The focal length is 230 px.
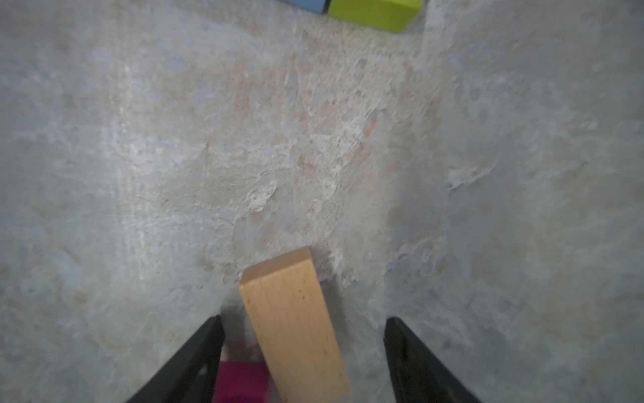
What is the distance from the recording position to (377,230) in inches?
4.14

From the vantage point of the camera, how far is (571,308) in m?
0.129

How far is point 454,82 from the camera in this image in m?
0.099

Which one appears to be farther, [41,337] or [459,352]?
[459,352]

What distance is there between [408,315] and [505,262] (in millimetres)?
57

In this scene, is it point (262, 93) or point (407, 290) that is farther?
point (407, 290)

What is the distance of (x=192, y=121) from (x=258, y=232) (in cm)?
4.9

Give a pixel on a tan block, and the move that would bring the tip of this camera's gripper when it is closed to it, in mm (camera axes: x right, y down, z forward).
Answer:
(292, 321), offset (-7, -6, -4)

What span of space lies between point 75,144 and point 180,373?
0.280 ft

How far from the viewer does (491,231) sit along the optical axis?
0.114 meters

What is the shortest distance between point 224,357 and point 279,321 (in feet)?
0.123

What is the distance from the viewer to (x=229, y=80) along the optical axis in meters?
0.088

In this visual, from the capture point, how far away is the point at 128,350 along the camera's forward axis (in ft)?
0.325

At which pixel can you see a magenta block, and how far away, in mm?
(240,382), 94 mm

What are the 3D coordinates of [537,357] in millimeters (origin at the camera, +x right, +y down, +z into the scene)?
(134, 84, 131)

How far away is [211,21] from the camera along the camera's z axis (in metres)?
0.084

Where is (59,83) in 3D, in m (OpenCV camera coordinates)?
(-0.089, -0.040, 0.081)

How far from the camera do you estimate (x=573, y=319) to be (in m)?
0.130
